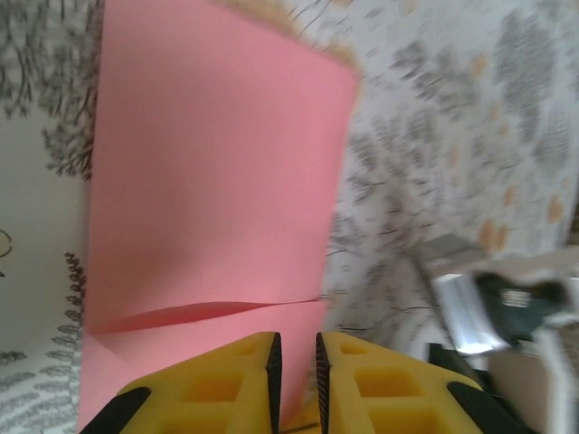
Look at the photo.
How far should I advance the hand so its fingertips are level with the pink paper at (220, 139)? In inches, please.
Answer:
1.8
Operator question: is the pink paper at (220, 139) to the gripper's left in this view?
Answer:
yes
